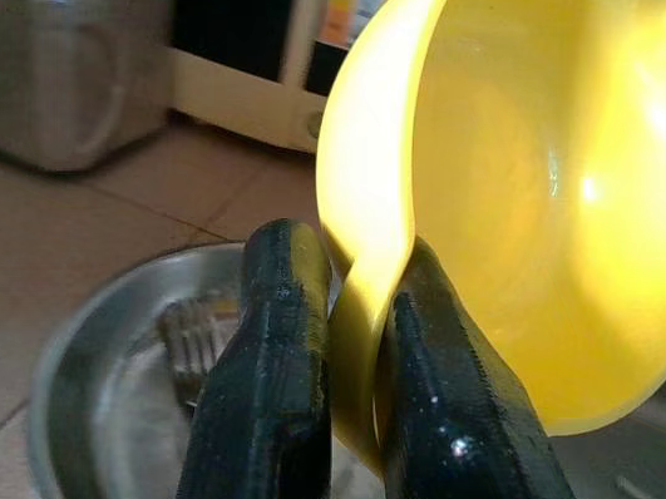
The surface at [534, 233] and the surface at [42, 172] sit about 11.0 inches from each other.
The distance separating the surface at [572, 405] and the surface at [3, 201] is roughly 11.3 inches.
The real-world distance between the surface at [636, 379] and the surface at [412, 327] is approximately 4.2 inches.
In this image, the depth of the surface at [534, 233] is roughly 6.7 inches.
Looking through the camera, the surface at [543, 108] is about 6.6 inches away.
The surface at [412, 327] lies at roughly 2.6 inches from the camera.
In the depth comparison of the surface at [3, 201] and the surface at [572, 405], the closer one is the surface at [572, 405].
